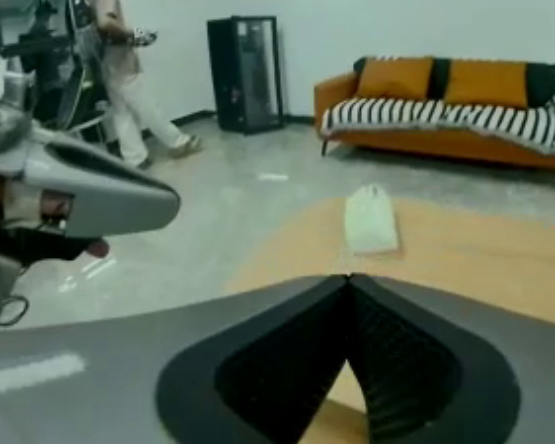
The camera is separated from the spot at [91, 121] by 1.93 m.
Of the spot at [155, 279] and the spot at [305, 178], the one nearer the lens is the spot at [155, 279].
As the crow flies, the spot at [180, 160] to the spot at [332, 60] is 1.48 m.
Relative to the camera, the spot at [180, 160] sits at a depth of 2.35 m.
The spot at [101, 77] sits 1.92 m from the camera.
